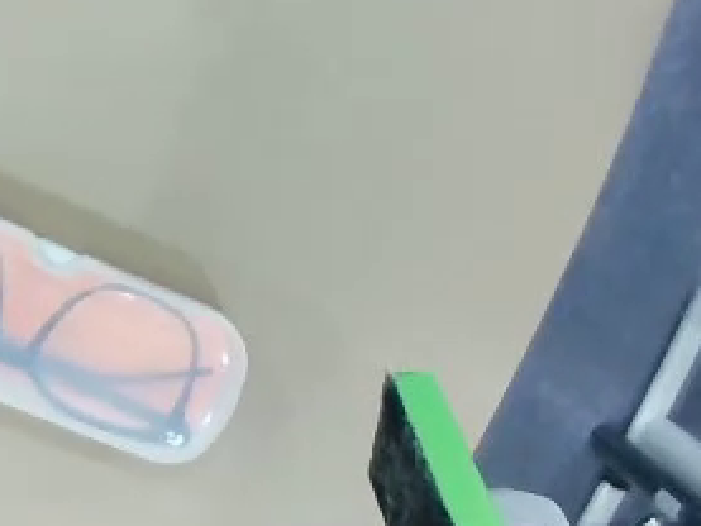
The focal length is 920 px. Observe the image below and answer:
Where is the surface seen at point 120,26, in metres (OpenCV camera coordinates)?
(-0.080, -0.083, 0.305)

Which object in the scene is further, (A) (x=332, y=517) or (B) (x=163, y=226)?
(A) (x=332, y=517)

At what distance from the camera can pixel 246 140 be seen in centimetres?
32.9

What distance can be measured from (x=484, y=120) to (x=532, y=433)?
1.150 meters

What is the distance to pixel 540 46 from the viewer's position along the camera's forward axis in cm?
35.7

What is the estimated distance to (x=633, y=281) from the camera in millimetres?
1409

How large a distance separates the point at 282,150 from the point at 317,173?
0.016 metres

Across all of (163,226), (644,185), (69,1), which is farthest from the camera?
(644,185)

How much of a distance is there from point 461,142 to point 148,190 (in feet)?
0.404

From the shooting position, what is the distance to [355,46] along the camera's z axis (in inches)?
13.10

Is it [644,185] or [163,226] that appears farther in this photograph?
[644,185]

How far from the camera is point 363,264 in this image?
13.97 inches

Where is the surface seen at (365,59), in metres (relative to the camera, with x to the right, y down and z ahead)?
(0.007, -0.075, 0.335)

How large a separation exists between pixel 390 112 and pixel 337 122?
0.021 m

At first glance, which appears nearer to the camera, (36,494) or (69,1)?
(69,1)

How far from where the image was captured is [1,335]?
318 millimetres

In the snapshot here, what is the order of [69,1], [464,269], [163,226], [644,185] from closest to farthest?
[69,1]
[163,226]
[464,269]
[644,185]

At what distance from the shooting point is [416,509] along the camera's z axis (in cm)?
12.4

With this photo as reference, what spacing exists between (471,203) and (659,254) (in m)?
1.141

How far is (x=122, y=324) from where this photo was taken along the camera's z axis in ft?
1.081

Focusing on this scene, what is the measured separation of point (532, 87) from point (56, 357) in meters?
0.214

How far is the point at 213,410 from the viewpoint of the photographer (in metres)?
0.346

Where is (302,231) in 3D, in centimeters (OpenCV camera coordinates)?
(-1.8, -1.2, 34.4)
